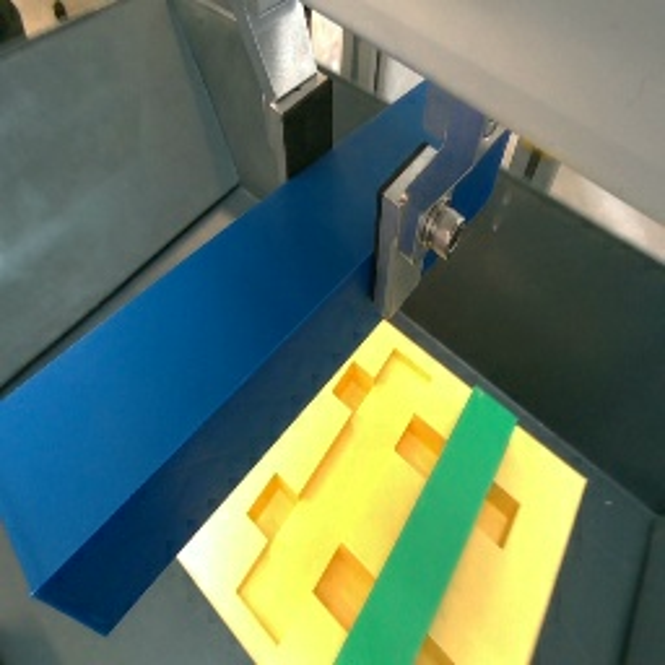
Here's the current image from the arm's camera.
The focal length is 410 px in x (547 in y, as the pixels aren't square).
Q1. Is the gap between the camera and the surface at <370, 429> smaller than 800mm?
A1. yes

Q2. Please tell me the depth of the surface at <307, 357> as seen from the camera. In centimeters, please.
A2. 13.1cm

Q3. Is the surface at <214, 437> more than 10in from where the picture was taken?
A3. no

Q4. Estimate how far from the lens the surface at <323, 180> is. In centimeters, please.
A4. 15.6cm

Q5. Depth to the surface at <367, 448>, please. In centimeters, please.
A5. 33.6cm

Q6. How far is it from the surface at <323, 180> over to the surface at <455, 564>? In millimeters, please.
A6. 208mm

